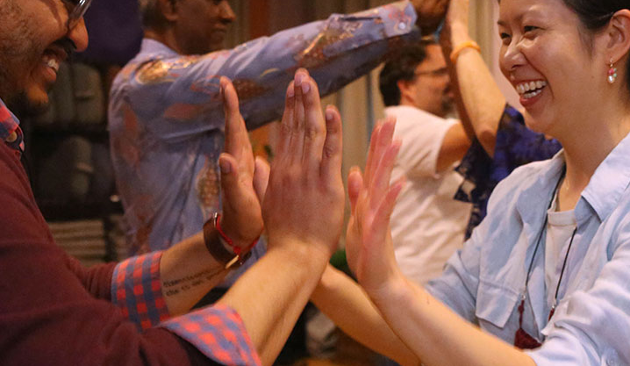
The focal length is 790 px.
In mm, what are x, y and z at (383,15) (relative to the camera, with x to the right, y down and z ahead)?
(164, -399, 1873)

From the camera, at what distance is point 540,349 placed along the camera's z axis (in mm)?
1140

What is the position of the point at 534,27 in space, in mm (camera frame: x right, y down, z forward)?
(372, -263, 1339)

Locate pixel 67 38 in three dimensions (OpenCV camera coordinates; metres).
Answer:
(-0.35, -0.20, 1.09)

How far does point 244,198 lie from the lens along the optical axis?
1220 millimetres

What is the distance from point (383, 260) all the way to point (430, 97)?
2.22 m

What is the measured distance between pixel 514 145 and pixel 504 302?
0.73m

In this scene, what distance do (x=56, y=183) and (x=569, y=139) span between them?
357 cm

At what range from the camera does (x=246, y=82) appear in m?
1.89

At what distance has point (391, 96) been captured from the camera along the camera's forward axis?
336 cm

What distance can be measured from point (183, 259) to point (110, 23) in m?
3.57

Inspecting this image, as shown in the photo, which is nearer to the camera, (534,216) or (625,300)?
(625,300)

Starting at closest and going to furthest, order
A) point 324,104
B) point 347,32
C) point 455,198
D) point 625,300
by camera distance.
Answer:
point 625,300
point 347,32
point 455,198
point 324,104

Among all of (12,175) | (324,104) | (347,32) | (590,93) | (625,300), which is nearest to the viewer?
(12,175)

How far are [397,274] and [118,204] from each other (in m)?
3.76

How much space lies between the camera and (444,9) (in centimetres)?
201

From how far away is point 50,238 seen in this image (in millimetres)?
894

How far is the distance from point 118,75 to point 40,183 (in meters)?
2.52

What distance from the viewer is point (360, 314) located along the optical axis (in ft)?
4.76

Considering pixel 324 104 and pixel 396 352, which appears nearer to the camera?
pixel 396 352

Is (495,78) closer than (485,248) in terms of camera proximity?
No

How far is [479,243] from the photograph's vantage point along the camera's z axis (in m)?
1.56

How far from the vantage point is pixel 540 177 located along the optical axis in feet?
5.01
